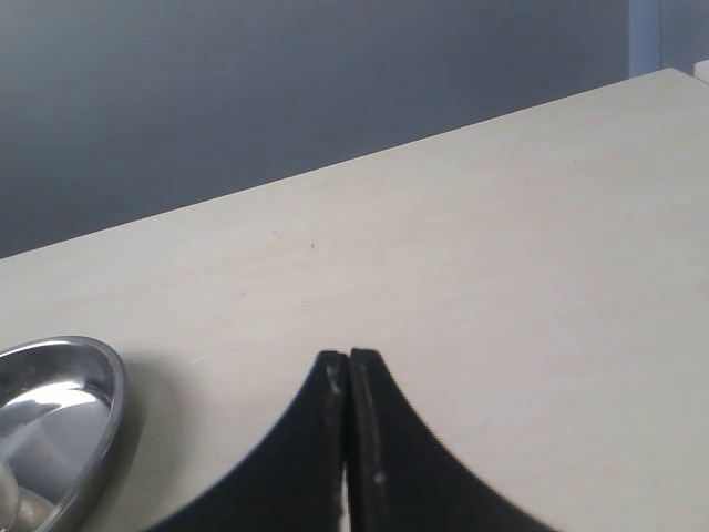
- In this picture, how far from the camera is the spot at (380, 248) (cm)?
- 46.2 cm.
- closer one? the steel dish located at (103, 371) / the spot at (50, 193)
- The steel dish located at (103, 371).
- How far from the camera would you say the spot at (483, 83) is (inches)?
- 35.2 in.
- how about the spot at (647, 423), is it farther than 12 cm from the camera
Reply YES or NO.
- YES.
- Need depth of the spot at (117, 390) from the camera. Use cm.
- 34.2 cm.
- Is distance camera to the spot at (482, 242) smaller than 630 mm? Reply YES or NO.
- YES.
